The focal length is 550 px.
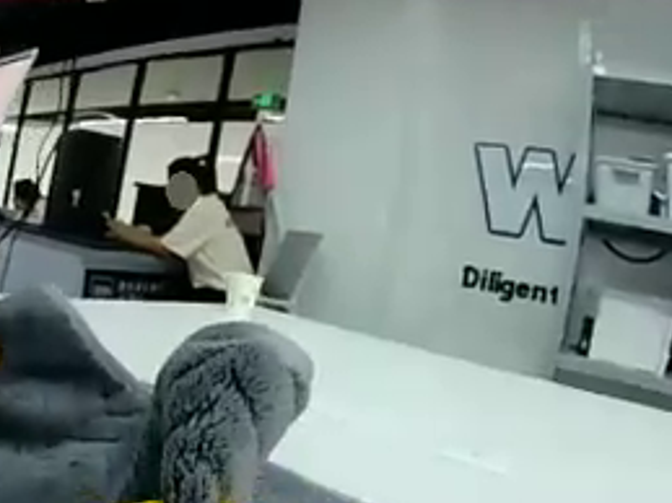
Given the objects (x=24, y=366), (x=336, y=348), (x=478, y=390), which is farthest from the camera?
(x=336, y=348)

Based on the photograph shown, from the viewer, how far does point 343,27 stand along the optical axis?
2.983 m

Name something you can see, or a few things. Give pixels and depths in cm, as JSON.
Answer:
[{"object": "towel", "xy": [66, 426], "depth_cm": 21.9}]

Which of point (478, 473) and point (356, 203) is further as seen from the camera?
point (356, 203)

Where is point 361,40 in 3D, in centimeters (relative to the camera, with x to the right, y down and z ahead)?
(19.6, -116.8, 293.8)

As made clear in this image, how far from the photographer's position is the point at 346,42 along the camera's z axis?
2.971 metres

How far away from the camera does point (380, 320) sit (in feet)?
9.336

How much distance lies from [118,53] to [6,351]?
5.225m

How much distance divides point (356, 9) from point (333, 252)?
1393 mm

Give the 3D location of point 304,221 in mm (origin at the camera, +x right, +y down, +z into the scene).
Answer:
(-169, -162, 3013)

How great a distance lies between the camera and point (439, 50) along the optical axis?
9.529ft

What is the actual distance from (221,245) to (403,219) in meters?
0.986

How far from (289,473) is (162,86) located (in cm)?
468.4

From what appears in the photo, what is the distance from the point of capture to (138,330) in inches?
29.20

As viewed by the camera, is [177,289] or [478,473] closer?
[478,473]

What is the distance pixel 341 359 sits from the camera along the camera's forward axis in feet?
2.840

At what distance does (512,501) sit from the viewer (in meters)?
0.387

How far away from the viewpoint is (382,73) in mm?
2892
